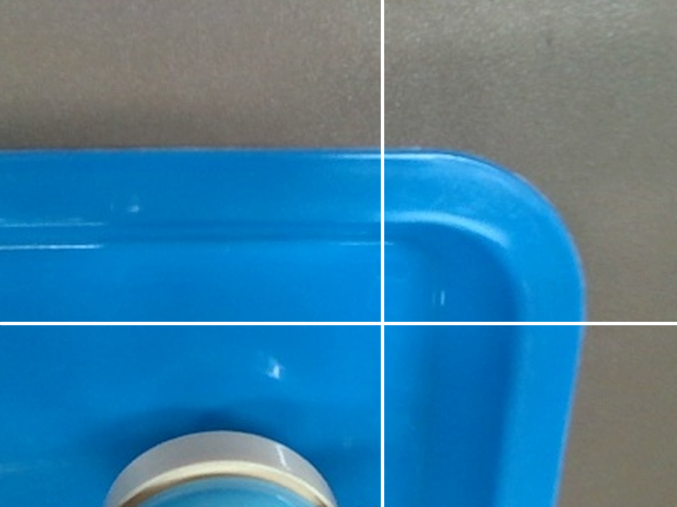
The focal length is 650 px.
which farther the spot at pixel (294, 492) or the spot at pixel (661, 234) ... spot at pixel (661, 234)
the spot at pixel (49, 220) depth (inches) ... 4.8
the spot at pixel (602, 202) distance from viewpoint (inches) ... 6.8
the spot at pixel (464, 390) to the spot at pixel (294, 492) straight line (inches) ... 2.1
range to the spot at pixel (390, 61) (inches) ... 6.1
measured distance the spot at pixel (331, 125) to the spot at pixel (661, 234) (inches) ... 3.5
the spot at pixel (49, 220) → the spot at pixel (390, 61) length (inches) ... 3.3
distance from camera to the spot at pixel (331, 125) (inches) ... 6.2
